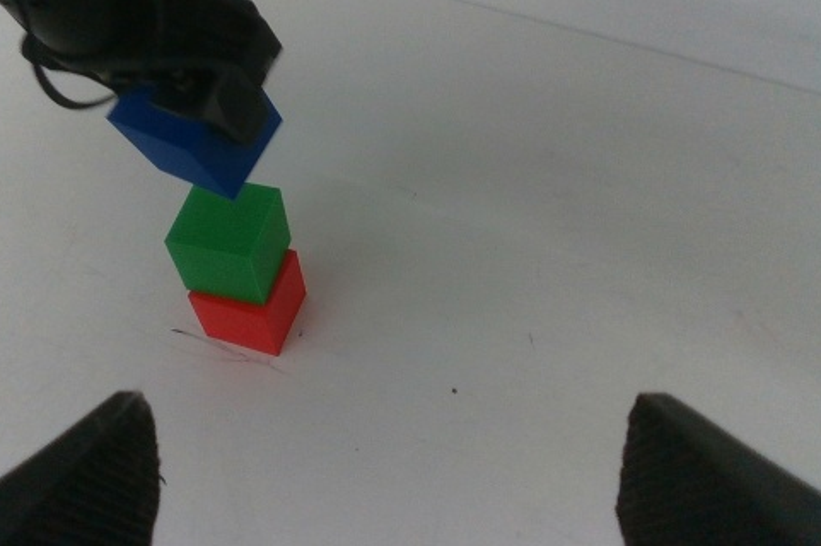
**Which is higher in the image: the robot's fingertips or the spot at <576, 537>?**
the robot's fingertips

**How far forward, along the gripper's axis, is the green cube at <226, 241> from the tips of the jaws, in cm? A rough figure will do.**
28 centimeters

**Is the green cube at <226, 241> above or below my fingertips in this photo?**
above

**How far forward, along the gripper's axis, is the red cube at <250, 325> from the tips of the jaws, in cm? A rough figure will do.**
31 centimeters

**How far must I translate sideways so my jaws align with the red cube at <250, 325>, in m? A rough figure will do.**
left by 0.07 meters

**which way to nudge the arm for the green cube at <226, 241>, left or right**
left

